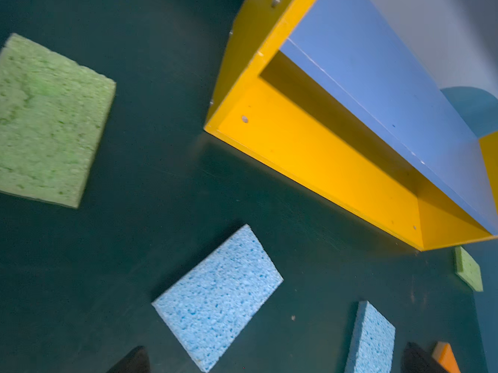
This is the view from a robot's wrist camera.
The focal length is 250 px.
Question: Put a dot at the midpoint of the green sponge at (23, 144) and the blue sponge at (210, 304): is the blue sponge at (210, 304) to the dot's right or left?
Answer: right

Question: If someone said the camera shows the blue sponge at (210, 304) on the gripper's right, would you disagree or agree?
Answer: disagree

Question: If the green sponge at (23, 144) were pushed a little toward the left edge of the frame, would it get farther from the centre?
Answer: yes

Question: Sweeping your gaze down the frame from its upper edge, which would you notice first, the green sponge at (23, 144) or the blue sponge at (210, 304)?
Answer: the green sponge

